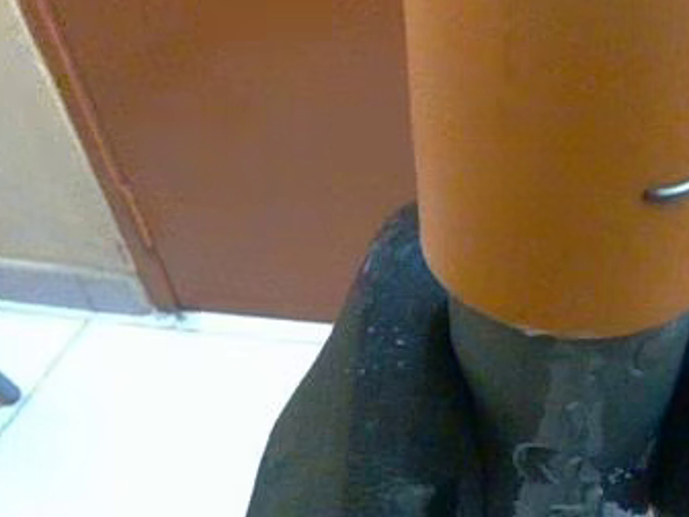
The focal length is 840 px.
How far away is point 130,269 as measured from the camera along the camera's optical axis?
3.870 feet

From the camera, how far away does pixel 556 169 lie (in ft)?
0.186

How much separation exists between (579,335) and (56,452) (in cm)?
110.4

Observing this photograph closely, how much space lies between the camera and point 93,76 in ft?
3.205

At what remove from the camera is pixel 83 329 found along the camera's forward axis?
122.4 cm

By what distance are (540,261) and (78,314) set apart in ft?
4.104

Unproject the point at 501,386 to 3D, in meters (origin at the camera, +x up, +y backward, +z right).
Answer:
(-0.010, -0.066, 0.013)

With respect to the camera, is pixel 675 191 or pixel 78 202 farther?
pixel 78 202

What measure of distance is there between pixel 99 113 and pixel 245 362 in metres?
0.356

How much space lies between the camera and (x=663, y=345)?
2.44 inches

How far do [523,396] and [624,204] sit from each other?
0.061 ft

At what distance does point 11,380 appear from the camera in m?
1.157

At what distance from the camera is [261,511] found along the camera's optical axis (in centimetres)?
6.4

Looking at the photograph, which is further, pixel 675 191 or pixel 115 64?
pixel 115 64

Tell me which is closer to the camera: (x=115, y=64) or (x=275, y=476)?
(x=275, y=476)

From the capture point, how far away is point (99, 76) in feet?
3.198

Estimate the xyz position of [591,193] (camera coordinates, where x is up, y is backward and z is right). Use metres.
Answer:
(0.004, -0.056, 0.017)

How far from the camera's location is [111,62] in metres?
0.957

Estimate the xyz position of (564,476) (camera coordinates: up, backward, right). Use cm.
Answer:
(-1.9, -7.1, 1.9)
